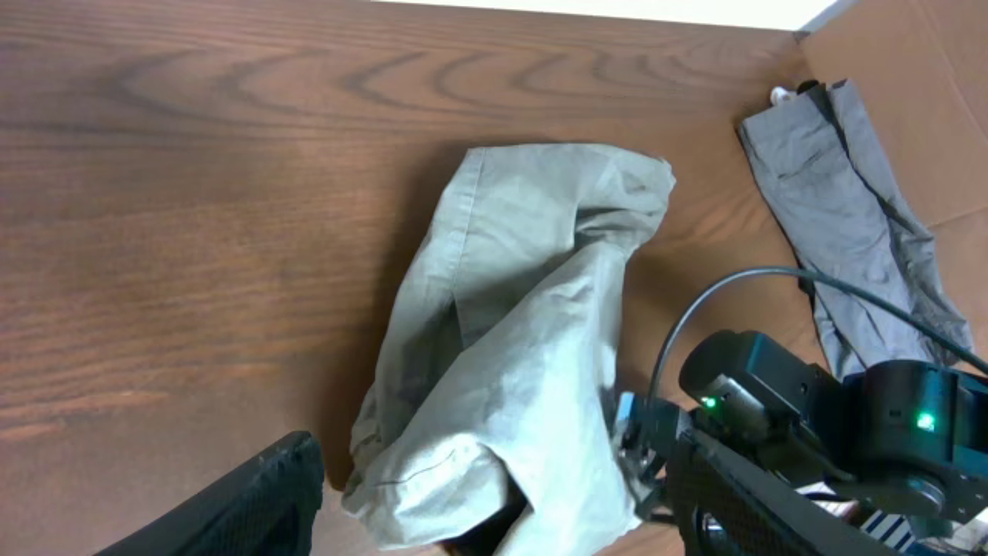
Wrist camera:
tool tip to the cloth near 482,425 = 22.6 cm
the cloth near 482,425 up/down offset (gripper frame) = 14.8 cm down
